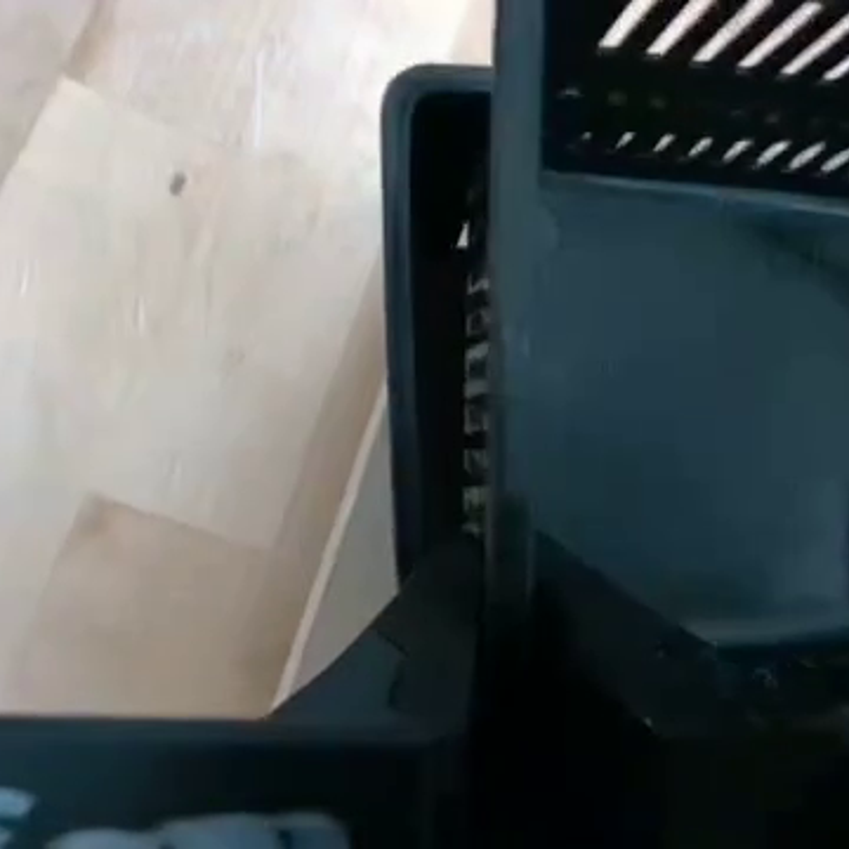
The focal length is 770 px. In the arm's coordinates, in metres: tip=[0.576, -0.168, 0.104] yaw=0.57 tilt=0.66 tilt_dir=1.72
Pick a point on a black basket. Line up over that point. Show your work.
Black basket: at (501, 307)
Spot straight below the gripper: (351, 579)
Gap right in the picture ≈ -0.010 m (as if seen from straight overhead; perspective puts the point's pixel right of the landing spot)
Gap up in the picture ≈ 0.025 m
Picture right, in the arm's axes = (cos(yaw), sin(yaw)) = (cos(0.57), sin(0.57)) = (0.842, 0.540)
Picture up, in the arm's axes = (-sin(yaw), cos(yaw)) = (-0.540, 0.842)
Move = gap right · picture right + gap up · picture up = -0.010 · (0.842, 0.540) + 0.025 · (-0.540, 0.842) = (-0.022, 0.016) m
Goal = tip + move = (0.576, -0.168) + (-0.022, 0.016) = (0.554, -0.152) m
Distance to move = √((-0.022)² + 0.016²) = 0.027 m
Lined up already (within 0.02 m)? 0.027 ≥ 0.02, so no
